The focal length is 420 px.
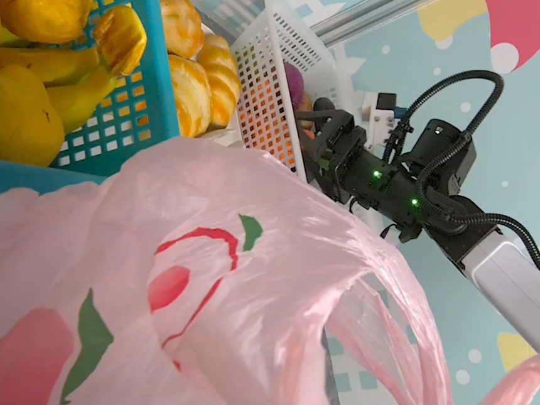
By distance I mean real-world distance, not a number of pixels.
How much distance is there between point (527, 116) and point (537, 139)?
0.037m

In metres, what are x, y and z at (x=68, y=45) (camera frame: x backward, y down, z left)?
(-0.337, -0.108, 0.147)

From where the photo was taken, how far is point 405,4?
0.704 m

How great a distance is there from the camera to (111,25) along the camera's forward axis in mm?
291

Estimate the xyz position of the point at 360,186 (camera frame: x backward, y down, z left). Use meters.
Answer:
(-0.518, -0.018, -0.115)

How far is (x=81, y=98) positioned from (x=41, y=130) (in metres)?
0.064

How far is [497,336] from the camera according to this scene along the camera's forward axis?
1.965 feet

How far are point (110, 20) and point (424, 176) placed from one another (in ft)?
1.138

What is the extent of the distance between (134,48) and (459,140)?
1.189 feet

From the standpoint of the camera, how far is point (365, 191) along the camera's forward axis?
516mm

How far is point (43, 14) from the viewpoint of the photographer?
286mm

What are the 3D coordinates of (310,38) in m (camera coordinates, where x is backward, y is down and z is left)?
(-0.678, -0.242, -0.069)

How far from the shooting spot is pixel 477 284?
1.362 feet

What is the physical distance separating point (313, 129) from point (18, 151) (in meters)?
0.372

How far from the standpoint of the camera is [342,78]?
2.518ft

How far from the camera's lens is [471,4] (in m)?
0.664

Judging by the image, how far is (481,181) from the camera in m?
0.631

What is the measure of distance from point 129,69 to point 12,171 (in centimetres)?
11.1
